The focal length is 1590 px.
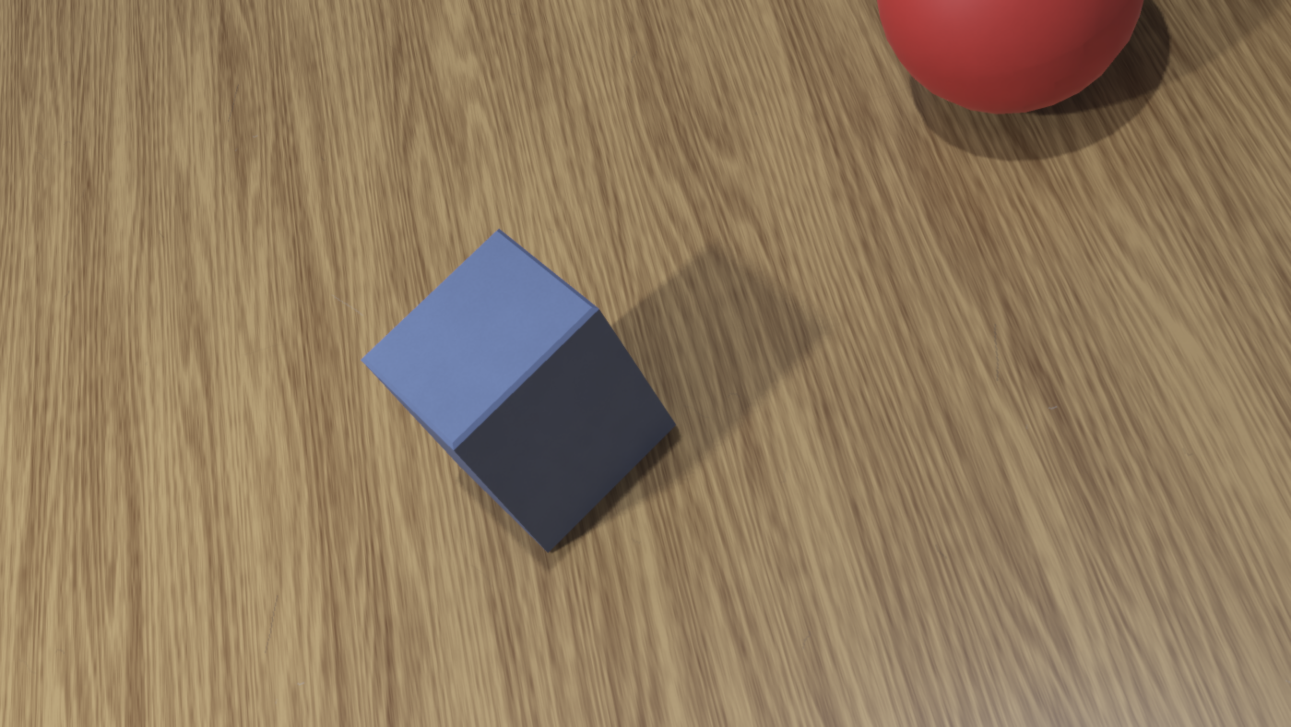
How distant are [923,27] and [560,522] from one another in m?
0.190

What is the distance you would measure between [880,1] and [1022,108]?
0.057 m

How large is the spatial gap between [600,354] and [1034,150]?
0.164m

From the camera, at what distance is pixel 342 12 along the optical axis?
68.0 centimetres

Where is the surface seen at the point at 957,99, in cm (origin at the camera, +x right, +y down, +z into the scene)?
(9.9, -8.4, 50.7)

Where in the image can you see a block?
[523,387]

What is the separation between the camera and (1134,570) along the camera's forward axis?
436 mm

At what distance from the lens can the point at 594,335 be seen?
18.13 inches

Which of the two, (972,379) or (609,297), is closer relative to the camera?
(972,379)

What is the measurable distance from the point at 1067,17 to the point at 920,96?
3.21 inches

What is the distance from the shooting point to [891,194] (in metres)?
0.531

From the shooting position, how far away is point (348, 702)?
1.641 ft

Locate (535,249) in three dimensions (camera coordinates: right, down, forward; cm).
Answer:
(-4.0, -4.1, 57.2)

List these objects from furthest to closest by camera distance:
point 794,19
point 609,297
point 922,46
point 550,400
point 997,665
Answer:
point 794,19
point 609,297
point 922,46
point 550,400
point 997,665

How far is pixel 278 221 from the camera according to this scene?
626 mm

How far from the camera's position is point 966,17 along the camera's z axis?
47.8cm

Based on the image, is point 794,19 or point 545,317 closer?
point 545,317

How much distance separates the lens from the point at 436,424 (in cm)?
45.2
